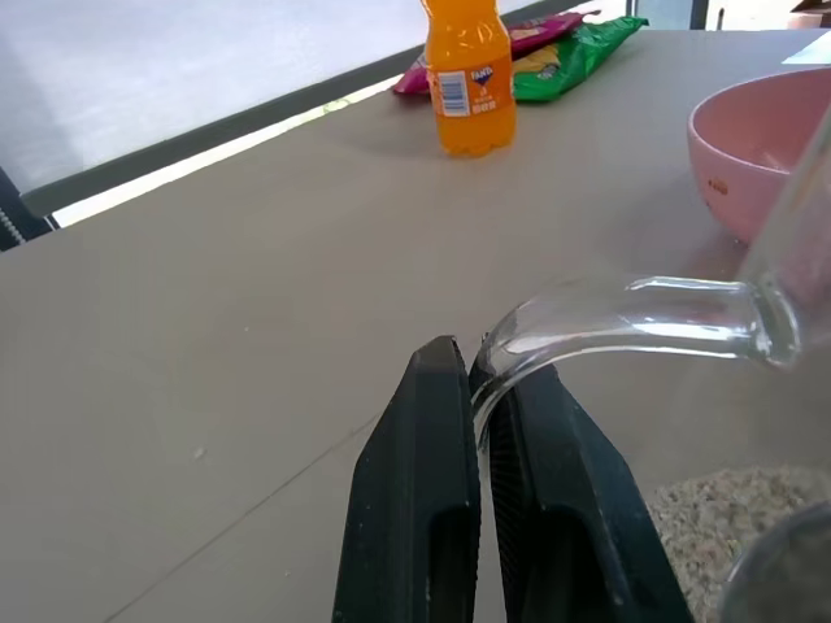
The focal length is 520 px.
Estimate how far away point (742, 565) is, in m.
0.13
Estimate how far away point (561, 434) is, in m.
0.07
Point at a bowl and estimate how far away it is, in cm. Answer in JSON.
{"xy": [743, 187], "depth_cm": 18.9}
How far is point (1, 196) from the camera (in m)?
0.52
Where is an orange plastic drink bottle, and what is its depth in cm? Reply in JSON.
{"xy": [469, 44], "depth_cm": 34.0}
